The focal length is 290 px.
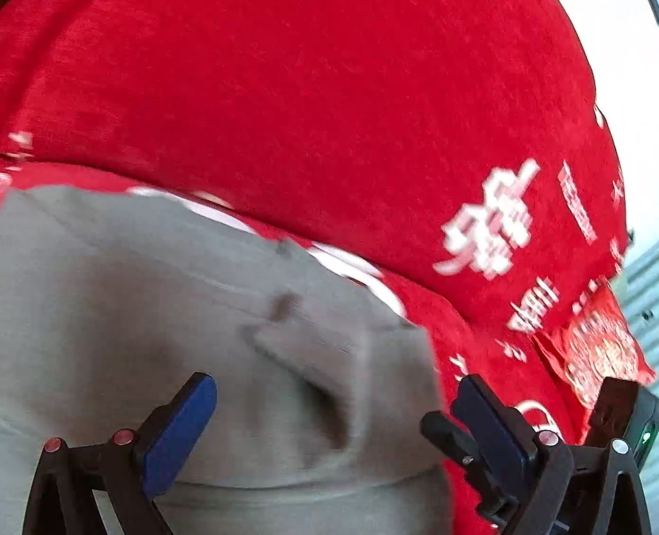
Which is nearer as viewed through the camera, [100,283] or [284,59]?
[100,283]

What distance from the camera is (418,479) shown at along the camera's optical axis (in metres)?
0.190

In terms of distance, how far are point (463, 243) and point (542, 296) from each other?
0.372 m

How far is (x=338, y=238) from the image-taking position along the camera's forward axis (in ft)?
1.077

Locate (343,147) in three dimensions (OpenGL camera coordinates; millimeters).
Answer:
(12, 105, -240)

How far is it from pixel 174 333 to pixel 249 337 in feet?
0.185

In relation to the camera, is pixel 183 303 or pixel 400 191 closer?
pixel 183 303

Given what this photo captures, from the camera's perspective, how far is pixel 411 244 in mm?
341

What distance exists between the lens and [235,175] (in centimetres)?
24.6

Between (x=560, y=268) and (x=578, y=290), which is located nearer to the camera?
(x=560, y=268)

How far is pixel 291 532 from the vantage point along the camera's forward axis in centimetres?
12.1

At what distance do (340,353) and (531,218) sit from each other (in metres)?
0.366

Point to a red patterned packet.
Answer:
(600,351)

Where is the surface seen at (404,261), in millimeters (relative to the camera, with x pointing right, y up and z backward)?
(96, 8, -371)

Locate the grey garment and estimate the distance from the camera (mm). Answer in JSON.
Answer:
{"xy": [152, 307], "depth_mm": 172}

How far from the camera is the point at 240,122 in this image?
20.7 cm

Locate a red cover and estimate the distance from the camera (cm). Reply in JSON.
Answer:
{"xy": [334, 110], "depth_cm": 21.7}

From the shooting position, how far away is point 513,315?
52.6 centimetres

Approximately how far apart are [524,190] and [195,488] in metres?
0.466

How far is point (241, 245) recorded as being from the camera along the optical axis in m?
0.266
